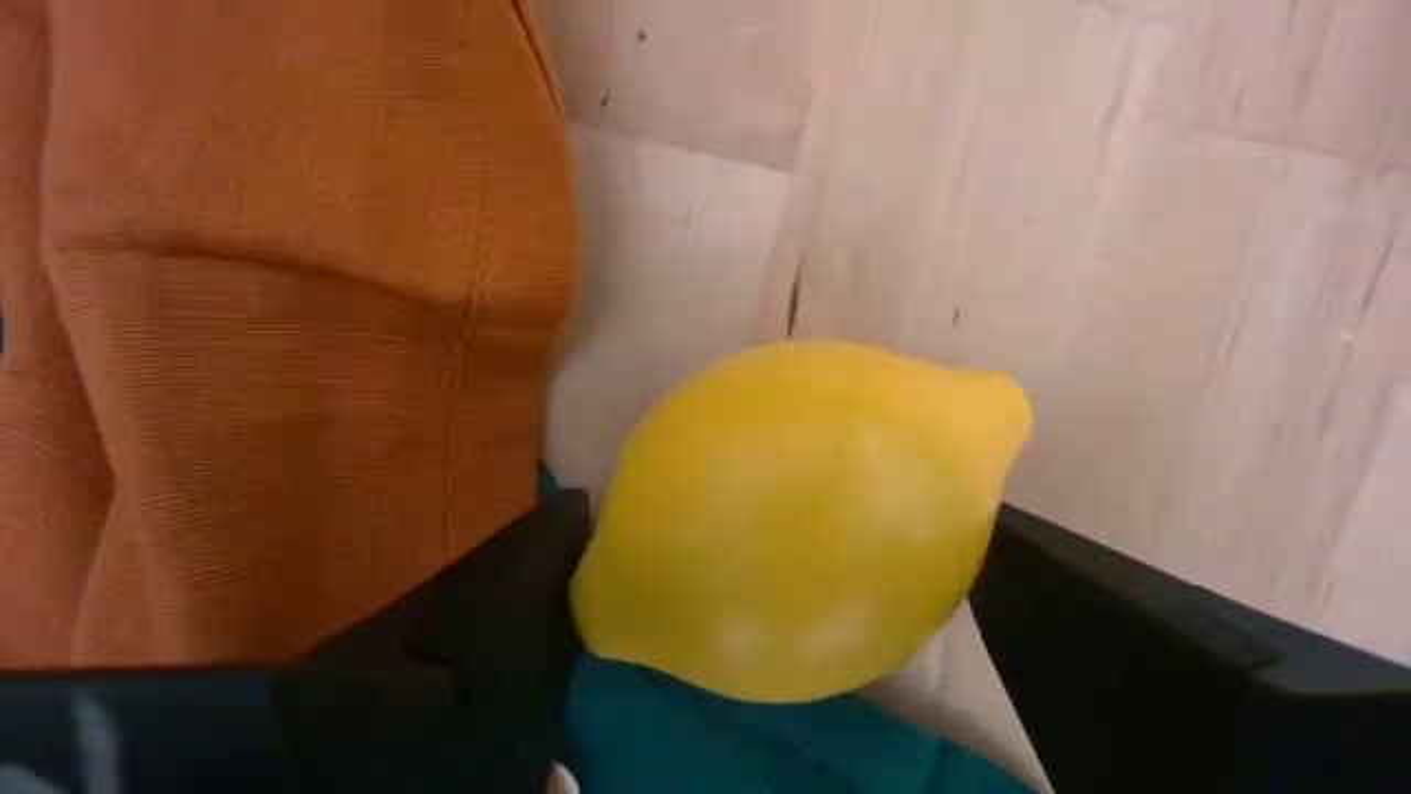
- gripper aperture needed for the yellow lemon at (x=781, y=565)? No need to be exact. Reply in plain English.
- The yellow lemon at (x=781, y=565) has a width of 45 millimeters.
